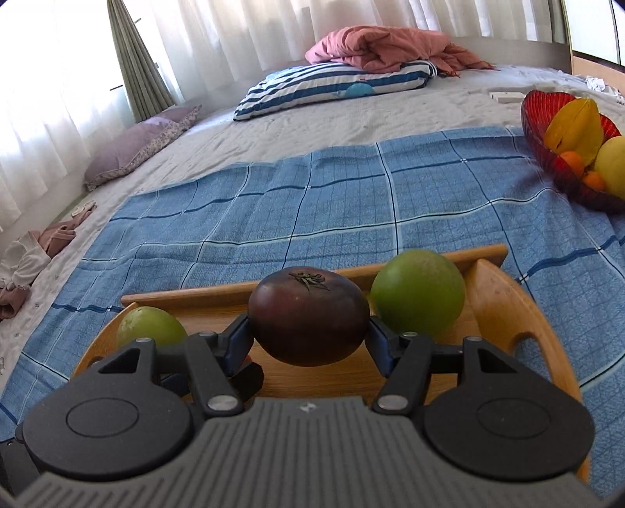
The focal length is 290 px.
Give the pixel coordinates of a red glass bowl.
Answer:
[547, 117]

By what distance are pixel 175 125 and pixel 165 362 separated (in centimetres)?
144.1

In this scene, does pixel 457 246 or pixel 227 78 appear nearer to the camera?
pixel 457 246

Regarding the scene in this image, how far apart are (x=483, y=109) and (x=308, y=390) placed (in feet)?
2.172

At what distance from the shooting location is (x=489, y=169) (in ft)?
1.022

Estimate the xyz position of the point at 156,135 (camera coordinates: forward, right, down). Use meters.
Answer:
(1.128, -0.694, -0.513)

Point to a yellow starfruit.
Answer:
(574,125)

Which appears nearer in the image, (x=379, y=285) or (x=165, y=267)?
(x=379, y=285)

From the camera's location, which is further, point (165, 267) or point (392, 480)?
point (165, 267)

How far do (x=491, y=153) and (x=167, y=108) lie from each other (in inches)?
62.00

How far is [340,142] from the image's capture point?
527 millimetres

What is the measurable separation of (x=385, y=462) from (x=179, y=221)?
17.45 inches

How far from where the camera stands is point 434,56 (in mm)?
885

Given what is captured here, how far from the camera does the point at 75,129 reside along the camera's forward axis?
0.914 m

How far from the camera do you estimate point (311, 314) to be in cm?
11.4

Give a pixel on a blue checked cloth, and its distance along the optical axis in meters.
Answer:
(313, 203), 0.346 meters

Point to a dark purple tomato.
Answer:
[309,315]

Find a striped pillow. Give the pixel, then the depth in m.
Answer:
[336, 86], 0.814 m

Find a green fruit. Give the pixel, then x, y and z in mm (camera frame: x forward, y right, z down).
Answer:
[418,295], at (154, 61, 26)

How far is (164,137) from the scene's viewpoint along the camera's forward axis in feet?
3.780

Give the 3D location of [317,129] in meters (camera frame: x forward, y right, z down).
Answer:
(0.631, 0.018, -0.273)

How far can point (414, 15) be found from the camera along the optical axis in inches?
39.14

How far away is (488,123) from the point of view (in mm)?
451
